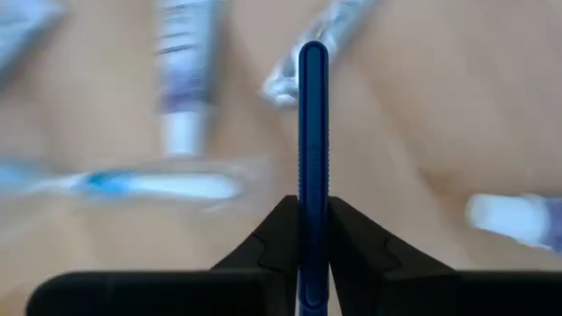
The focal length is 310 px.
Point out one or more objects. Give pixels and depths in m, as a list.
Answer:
- slim blue toothbrush [312, 128]: 0.094 m

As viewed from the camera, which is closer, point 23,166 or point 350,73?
point 350,73

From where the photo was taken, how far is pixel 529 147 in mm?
140

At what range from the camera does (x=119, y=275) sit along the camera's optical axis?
3.8 centimetres

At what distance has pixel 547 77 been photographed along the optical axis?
0.138m

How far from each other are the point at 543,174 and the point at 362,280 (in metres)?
0.127

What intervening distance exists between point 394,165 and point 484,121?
46mm

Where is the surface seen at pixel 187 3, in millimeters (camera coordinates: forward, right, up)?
(168, -51, 85)

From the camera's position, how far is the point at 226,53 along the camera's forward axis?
17.1cm

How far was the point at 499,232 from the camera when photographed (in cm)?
12.7

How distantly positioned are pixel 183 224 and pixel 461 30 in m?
0.177

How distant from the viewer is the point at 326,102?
3.75 inches

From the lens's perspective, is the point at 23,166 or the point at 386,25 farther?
the point at 23,166

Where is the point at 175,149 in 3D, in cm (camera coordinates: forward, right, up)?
(15.7, -5.4, 0.4)

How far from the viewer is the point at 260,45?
0.167 m

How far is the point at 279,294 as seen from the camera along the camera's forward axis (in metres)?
0.055

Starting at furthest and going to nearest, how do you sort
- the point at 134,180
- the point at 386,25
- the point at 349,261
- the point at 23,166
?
the point at 23,166, the point at 134,180, the point at 386,25, the point at 349,261

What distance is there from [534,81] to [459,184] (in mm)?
58
